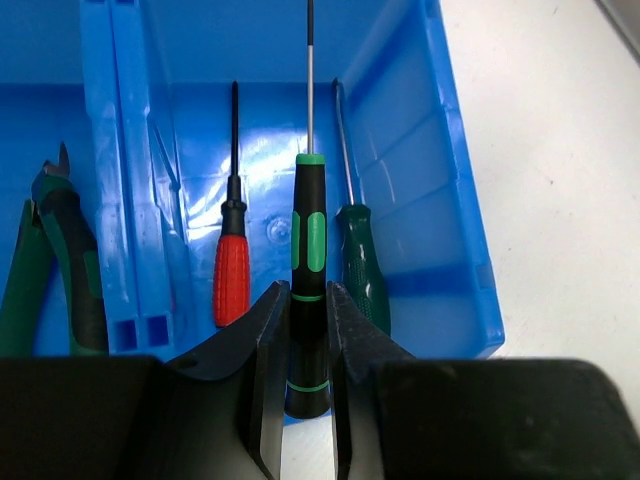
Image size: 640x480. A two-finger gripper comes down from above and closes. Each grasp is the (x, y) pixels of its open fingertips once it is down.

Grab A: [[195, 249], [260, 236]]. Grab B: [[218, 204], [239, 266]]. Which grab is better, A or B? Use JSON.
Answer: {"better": "A", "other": "too_narrow"}

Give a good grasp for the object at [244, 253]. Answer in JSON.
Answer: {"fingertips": [[197, 249], [264, 250]]}

